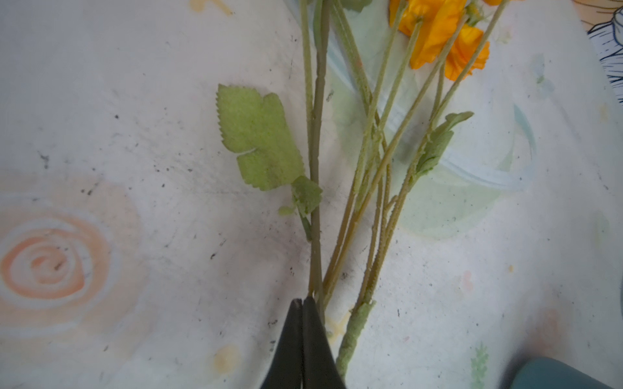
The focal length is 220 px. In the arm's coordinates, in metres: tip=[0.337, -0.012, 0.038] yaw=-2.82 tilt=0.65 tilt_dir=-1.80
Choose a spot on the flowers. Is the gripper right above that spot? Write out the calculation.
Flowers: pixel (259, 141)
Going straight down, the gripper lands at: (283, 290)
Gap right in the picture ≈ -0.015 m
Gap up in the picture ≈ 0.075 m
Picture right, in the arm's axes = (cos(yaw), sin(yaw)) = (cos(-2.82), sin(-2.82)) = (-0.949, -0.316)
Picture up, in the arm's axes = (-sin(yaw), cos(yaw)) = (0.316, -0.949)
Move = gap right × picture right + gap up × picture up = -0.015 × (-0.949, -0.316) + 0.075 × (0.316, -0.949) = (0.038, -0.066) m
Target = tip + move = (0.337, -0.012) + (0.038, -0.066) = (0.375, -0.078) m
Length of the move = √(0.038² + (-0.066)²) = 0.076 m
Lined up (within 0.02 m)? 0.076 ≥ 0.02, so no
